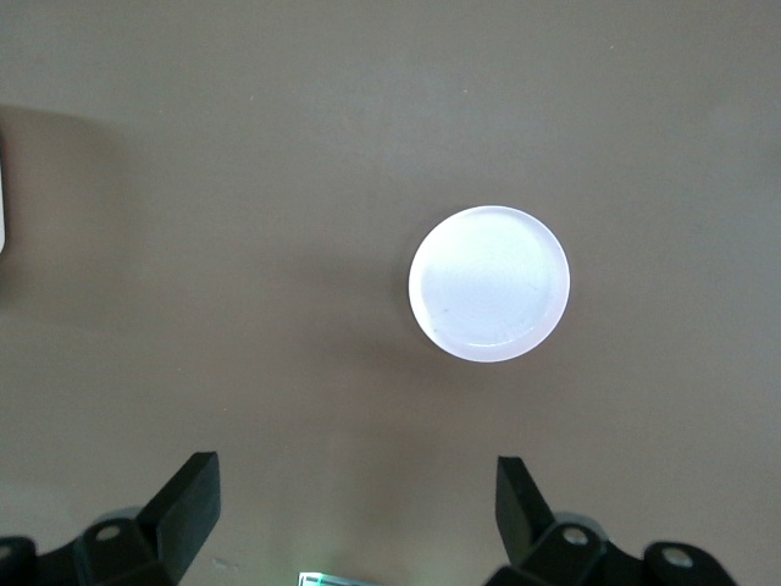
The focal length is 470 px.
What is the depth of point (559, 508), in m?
0.621
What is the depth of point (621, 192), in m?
0.533
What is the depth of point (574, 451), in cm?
60.2
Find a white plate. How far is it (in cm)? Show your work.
Position in the image: (489, 274)
Edge pixels: (409, 284), (569, 284)
Span in pixels = 569 − 409 = 160 px
Physical span ≈ 18.5 cm
Distance from the camera = focal length × physical span / span in pixels = 470 × 18.5 / 160 = 54.3 cm
